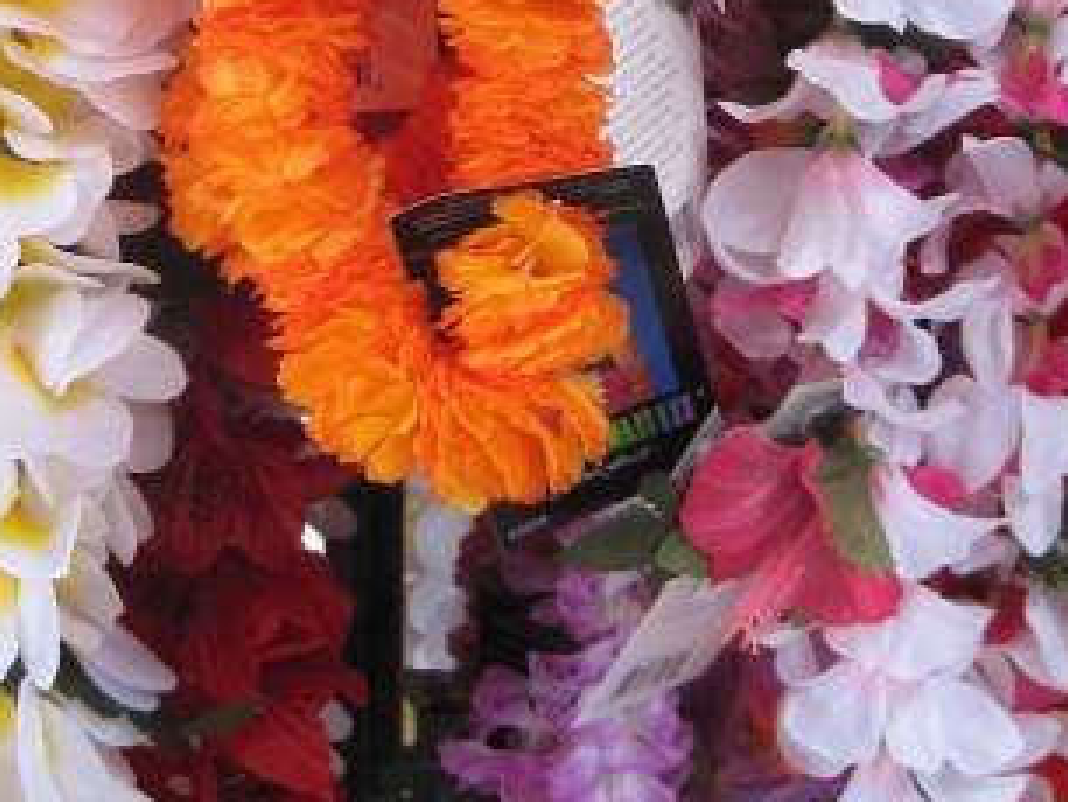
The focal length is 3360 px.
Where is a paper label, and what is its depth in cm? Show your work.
Pixel: (628, 376)
Endpoints: (534, 180), (656, 471)
Size in pixels = √((656 - 534)² + (471 - 180)²) = 316 px
Real size ≈ 8.5 cm
Distance = focal length × real size / size in pixels = 3360 × 8.5 / 316 = 90.4 cm
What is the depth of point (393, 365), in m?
0.799
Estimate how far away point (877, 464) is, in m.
0.887
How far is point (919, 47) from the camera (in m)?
0.890
